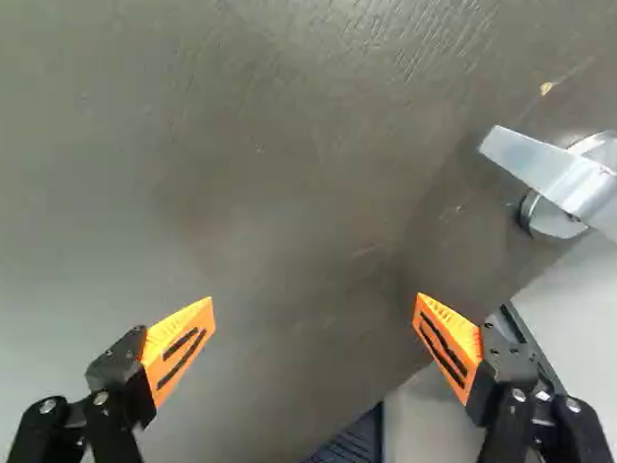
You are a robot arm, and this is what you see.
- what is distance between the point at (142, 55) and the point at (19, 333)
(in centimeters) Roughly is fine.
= 23
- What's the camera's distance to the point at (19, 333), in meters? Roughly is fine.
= 0.19
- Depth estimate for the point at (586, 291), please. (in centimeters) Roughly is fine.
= 55
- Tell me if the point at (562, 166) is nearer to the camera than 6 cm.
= no
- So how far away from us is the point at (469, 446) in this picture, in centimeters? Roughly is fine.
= 67
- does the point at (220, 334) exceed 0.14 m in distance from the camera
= yes
